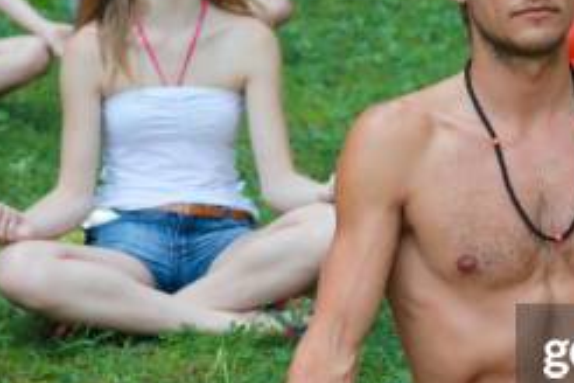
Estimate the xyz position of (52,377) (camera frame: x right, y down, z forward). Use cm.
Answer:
(-69, 55, 628)

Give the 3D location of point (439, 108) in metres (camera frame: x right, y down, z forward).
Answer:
(0.33, -0.18, 4.48)

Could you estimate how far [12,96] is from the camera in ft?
31.5

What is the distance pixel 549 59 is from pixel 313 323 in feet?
2.49

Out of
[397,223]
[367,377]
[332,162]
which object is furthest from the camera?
[332,162]

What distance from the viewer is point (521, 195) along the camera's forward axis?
4411mm

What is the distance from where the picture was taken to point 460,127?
176 inches

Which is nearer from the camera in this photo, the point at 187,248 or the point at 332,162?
the point at 187,248

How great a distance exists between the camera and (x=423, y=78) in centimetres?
983

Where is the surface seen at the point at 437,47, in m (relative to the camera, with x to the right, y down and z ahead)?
(0.74, -0.70, 10.33)

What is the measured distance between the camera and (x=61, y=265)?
251 inches

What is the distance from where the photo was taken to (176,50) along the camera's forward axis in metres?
6.78

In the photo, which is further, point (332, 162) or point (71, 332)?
point (332, 162)

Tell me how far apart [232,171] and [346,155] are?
2.51 m

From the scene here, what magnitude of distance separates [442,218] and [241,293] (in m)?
2.19

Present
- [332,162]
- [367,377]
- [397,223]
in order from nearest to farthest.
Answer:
[397,223], [367,377], [332,162]

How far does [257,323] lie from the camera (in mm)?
6472

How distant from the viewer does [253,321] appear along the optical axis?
648cm

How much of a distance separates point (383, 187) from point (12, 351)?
238 cm

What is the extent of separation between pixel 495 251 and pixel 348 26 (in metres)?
6.33

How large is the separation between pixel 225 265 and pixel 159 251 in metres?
0.23

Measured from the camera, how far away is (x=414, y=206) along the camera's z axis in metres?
4.39
